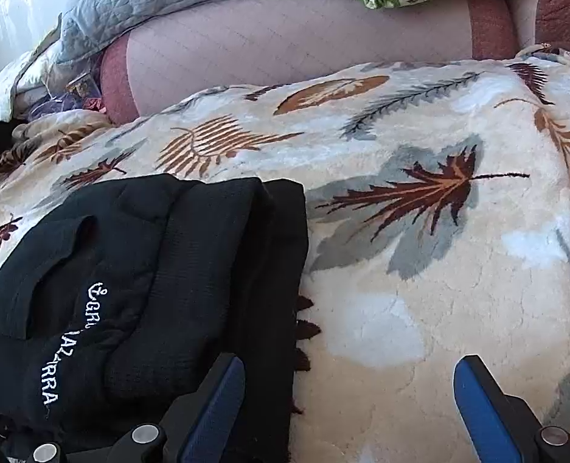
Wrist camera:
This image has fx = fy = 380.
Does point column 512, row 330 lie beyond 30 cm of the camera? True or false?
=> False
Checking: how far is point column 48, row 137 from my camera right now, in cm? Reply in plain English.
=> The image puts point column 48, row 137 at a depth of 62.1 cm.
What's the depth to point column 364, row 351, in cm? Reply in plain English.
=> Seen from the camera, point column 364, row 351 lies at a depth of 14.8 cm.
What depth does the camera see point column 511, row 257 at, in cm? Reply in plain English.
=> In camera coordinates, point column 511, row 257 has a depth of 16.0 cm.
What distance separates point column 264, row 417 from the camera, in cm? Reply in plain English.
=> Looking through the camera, point column 264, row 417 is about 12.0 cm away.
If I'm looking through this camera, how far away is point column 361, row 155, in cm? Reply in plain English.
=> The image puts point column 361, row 155 at a depth of 29.0 cm.
